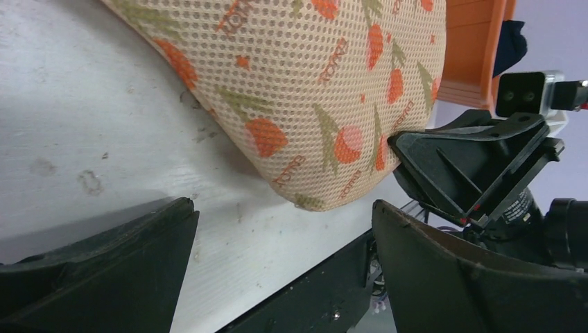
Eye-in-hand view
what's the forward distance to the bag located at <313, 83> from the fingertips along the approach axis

2.9cm

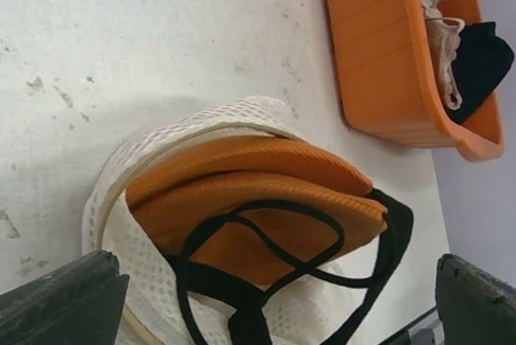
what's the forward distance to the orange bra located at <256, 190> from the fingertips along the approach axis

6.4cm

